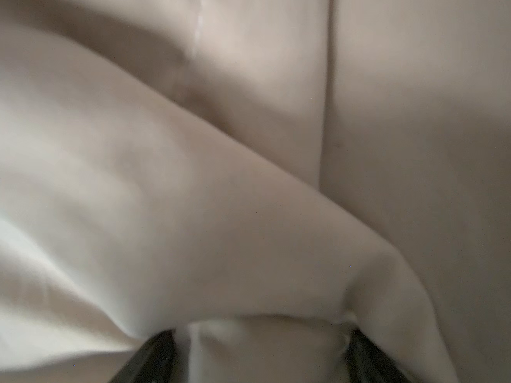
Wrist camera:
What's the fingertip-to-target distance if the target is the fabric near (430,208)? 70mm
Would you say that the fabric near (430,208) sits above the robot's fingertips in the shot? yes
